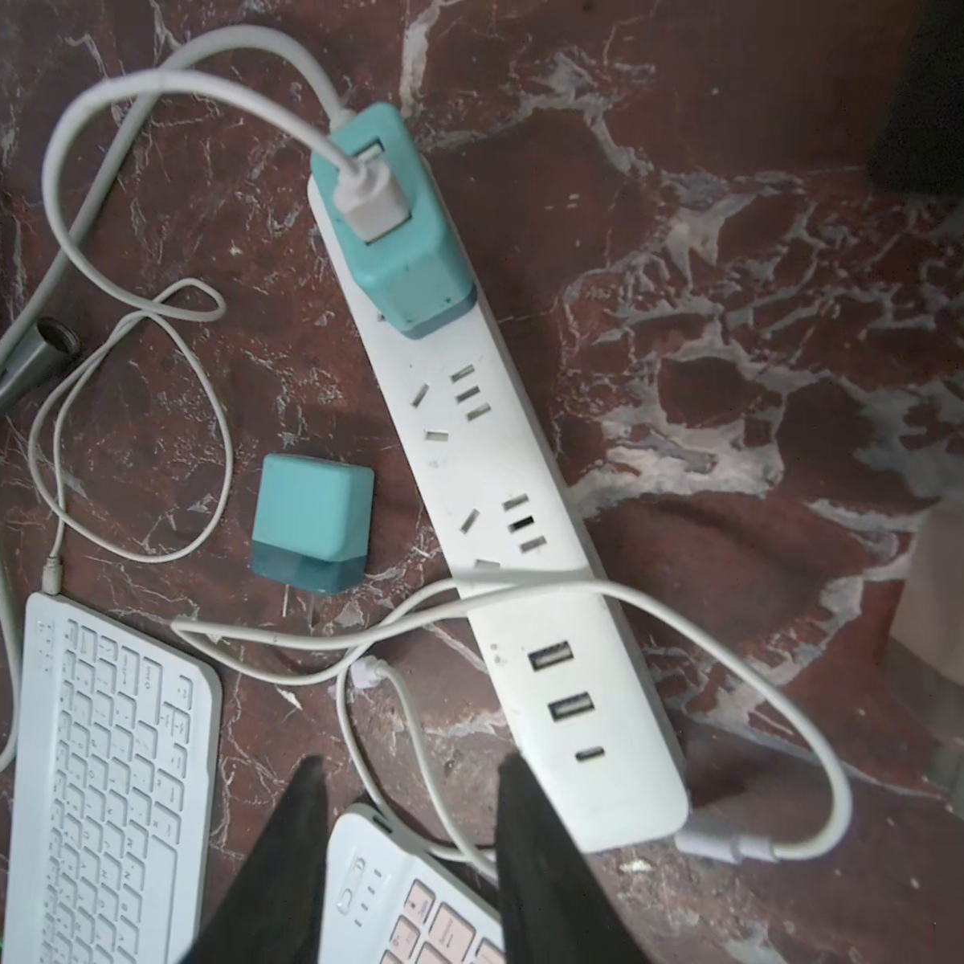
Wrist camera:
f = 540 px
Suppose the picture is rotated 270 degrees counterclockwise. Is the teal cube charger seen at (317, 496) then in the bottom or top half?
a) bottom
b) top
b
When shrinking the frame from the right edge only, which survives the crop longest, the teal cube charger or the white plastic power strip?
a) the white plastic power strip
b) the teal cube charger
b
